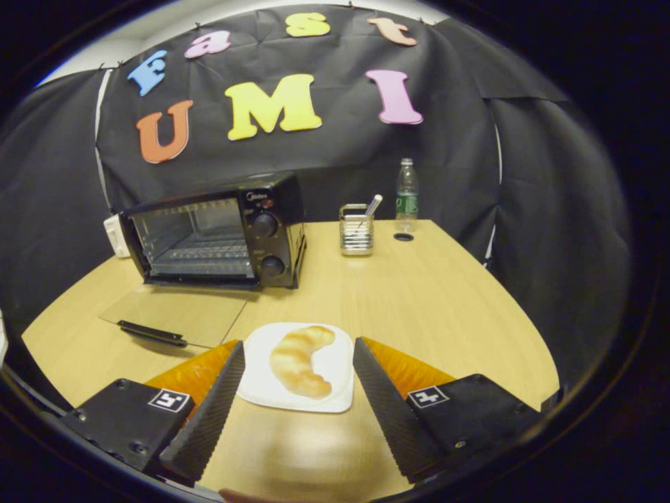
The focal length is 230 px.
Tell me if point (309, 362) is nearer to the camera than 93 mm.
a: No b: Yes
Answer:
a
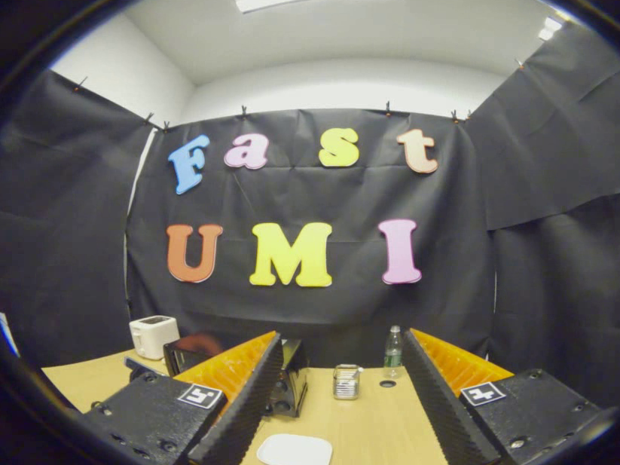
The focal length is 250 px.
Tell me if point (382, 383) is nearer to the camera than 1300 mm.
a: Yes b: No
Answer:
a
